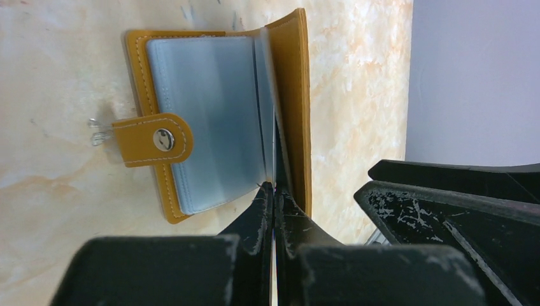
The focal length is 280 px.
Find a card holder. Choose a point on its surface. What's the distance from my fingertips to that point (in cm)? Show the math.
Where the fingertips would meet: pixel (274, 189), depth ≈ 14.9 cm
Card holder: pixel (221, 81), depth ≈ 15.1 cm
Forward = object depth - fingertip depth = 15.1 - 14.9 = 0.2 cm
Right of the fingertips ≈ -2.9 cm
Down from the fingertips ≈ -5.9 cm
Straight-line distance = √(forward² + right² + down²) = √(0.2² + (-2.9)² + (-5.9)²) = 6.6 cm
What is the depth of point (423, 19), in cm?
43.8
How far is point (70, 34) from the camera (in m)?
0.11
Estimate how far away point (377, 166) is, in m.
0.17
